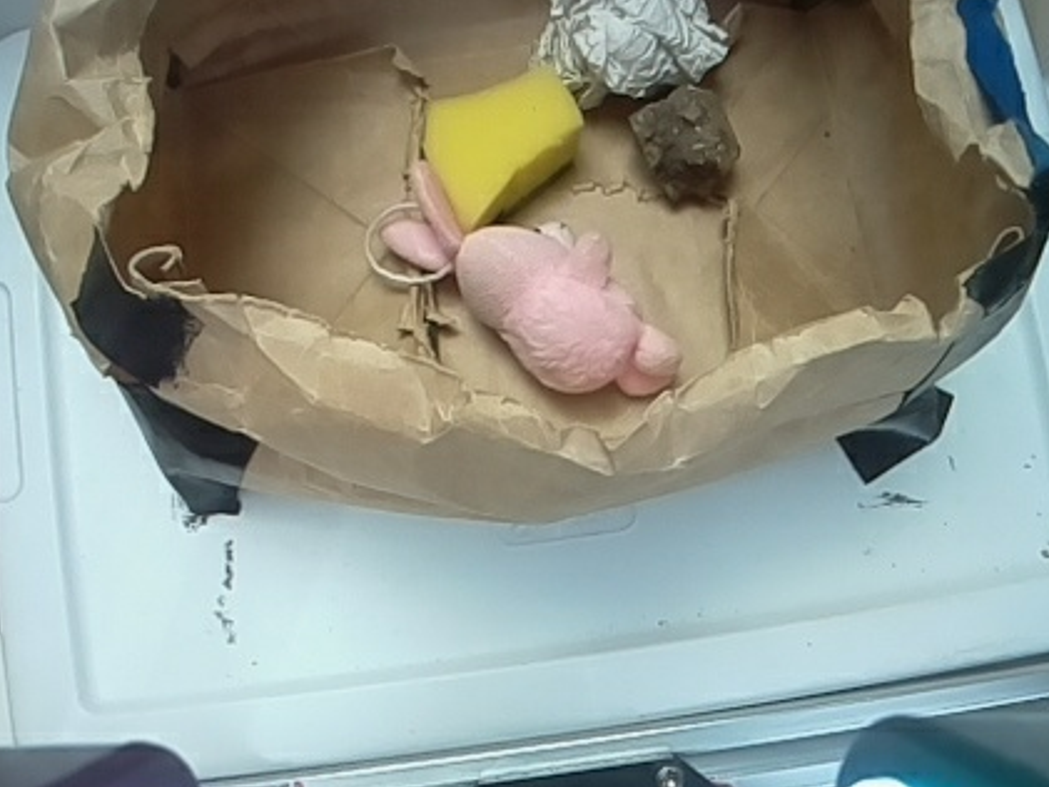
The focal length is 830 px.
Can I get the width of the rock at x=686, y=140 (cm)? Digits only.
3.0
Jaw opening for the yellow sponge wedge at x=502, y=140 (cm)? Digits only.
5.4
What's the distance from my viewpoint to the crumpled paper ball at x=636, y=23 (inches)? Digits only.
10.1
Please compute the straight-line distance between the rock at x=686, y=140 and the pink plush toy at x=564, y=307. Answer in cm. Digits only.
7.6
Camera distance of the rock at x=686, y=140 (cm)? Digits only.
26.7
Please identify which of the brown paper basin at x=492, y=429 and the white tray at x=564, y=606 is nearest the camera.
brown paper basin
